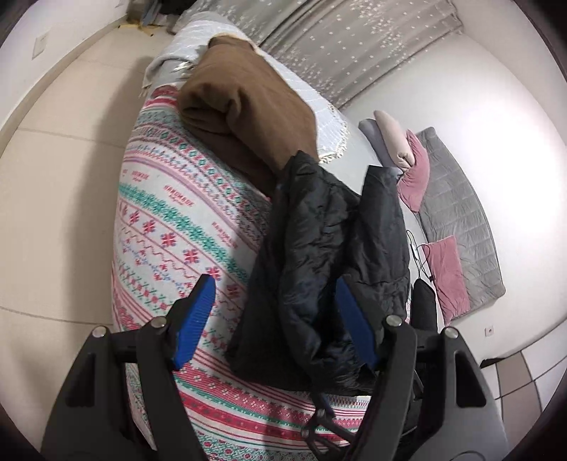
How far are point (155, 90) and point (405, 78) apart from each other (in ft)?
9.59

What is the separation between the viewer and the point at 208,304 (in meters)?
0.10

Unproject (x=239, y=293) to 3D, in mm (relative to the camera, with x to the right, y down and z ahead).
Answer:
(-39, 73, 221)

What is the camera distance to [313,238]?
0.681 ft

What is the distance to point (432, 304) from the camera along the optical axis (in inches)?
24.62

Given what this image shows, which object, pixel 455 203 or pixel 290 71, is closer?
pixel 290 71

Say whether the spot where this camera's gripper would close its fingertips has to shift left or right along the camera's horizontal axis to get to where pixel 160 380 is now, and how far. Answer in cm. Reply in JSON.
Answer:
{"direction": "left", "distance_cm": 3.4}

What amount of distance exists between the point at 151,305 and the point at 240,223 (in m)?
0.15

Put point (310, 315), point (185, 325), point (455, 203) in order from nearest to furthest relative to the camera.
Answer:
point (185, 325)
point (310, 315)
point (455, 203)

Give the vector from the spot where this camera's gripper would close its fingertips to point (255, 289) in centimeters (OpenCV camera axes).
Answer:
(-2.0, 2.8, 7.3)

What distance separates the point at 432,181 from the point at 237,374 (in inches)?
86.31

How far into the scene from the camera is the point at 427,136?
1.72 metres

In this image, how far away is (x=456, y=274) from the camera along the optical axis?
1261 mm

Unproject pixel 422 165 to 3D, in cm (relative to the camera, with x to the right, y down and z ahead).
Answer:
(121.6, -49.2, 146.8)

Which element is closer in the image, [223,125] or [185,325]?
[185,325]

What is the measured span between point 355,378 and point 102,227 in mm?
673

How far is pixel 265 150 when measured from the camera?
11.46 inches

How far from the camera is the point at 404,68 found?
1.90 metres

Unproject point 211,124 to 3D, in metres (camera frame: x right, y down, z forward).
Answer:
(-0.088, -0.135, 0.263)

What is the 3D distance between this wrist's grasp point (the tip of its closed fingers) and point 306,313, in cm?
6.1

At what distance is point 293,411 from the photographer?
19.0cm

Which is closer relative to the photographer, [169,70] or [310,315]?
[310,315]

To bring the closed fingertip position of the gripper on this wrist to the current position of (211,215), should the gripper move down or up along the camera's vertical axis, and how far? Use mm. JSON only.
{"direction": "up", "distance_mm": 45}

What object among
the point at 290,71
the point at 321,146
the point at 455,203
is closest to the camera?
the point at 321,146

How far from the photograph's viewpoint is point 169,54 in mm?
377

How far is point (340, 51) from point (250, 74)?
2.27 m

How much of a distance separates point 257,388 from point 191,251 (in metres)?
0.16
